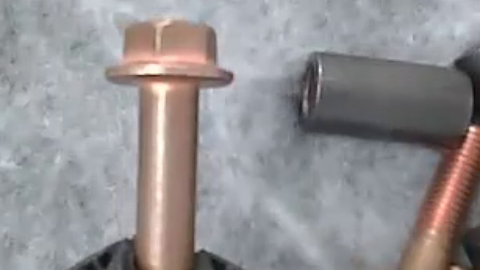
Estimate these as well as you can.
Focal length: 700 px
Operator: The sleeves — how long is it, in cm?
Robot: 4.0cm.
Operator: Compute the depth of the sleeves in camera coordinates. Give it in cm.
Robot: 16.3cm.
Operator: Set the gripper width for the sleeves: how wide is it, in cm?
Robot: 1.9cm.
